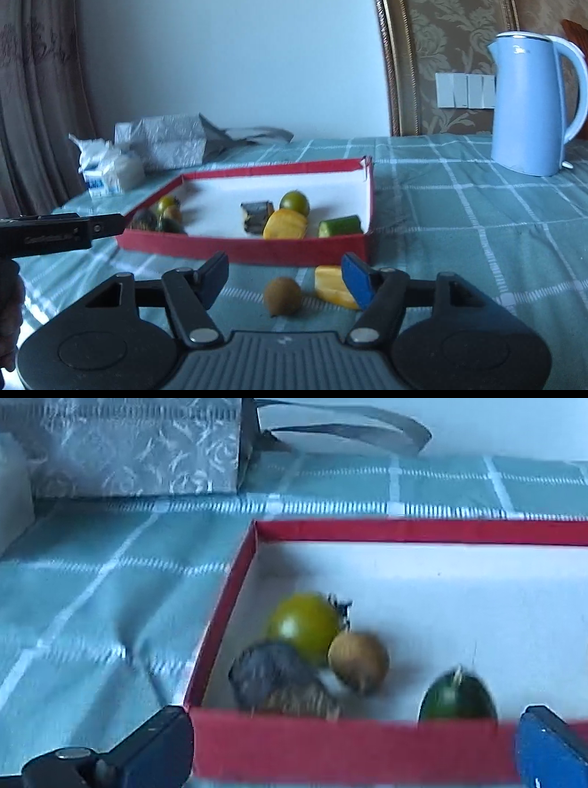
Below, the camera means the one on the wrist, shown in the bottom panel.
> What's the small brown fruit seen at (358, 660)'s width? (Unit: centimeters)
2.8 centimeters
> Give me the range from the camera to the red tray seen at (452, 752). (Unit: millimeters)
Maybe 225 millimeters.
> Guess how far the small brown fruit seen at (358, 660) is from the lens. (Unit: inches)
I'd say 11.0 inches.
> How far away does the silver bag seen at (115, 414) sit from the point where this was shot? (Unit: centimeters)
Looks like 49.9 centimeters.
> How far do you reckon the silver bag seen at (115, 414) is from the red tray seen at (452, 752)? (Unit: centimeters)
~39.9 centimeters
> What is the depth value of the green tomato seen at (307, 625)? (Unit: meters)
Somewhere near 0.293 meters.
